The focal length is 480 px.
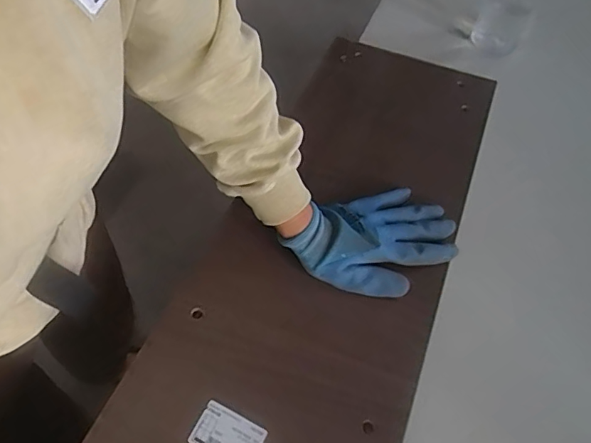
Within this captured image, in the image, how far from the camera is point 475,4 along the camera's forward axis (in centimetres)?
82.6

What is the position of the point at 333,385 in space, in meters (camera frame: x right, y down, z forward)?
(0.036, 0.156, 0.467)

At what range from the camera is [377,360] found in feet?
1.580

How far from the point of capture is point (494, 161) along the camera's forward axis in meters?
1.139

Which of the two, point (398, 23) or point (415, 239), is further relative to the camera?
point (398, 23)

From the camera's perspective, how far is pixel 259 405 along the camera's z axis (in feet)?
1.483

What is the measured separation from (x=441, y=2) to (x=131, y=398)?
85.6cm

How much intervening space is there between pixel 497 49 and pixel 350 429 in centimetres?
67.0

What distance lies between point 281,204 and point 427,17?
62.0 cm

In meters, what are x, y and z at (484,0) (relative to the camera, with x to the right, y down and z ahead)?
(0.311, -0.366, 0.799)

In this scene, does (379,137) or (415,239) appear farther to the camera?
(379,137)

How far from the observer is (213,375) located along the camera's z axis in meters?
0.463

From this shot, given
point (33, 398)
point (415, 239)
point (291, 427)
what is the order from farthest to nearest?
point (33, 398) → point (415, 239) → point (291, 427)

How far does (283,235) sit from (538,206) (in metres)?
0.810

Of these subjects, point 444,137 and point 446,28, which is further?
point 446,28

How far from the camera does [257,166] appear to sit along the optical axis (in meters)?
0.446

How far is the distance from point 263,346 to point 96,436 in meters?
0.169

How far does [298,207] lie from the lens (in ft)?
1.570

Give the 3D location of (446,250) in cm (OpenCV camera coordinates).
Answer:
(16.4, 3.1, 53.4)

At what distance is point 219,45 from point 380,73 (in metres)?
0.444

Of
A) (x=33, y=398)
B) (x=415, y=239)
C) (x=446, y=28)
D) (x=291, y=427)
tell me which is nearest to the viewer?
(x=291, y=427)

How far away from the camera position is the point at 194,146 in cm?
44.2

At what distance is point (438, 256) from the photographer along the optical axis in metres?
0.531
